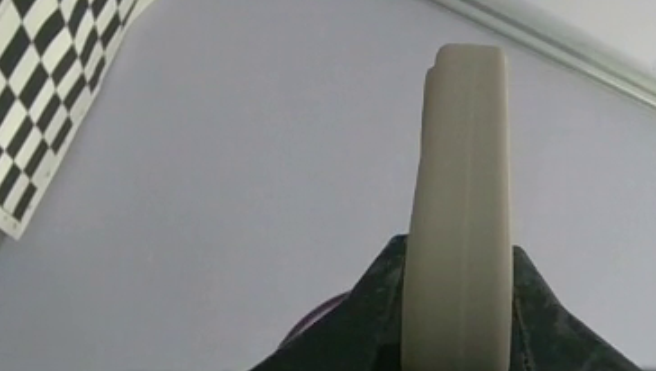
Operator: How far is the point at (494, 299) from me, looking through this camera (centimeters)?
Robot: That's 9.6 centimeters.
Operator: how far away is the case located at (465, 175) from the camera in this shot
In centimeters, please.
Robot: I'd estimate 10.9 centimeters.
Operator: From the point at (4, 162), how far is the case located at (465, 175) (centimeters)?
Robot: I get 68.0 centimeters.
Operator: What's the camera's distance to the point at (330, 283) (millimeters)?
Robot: The camera is 903 millimeters from the point at (330, 283).
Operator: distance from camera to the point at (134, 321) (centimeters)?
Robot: Roughly 87.5 centimeters from the viewpoint.
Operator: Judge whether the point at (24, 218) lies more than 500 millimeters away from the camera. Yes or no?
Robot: yes
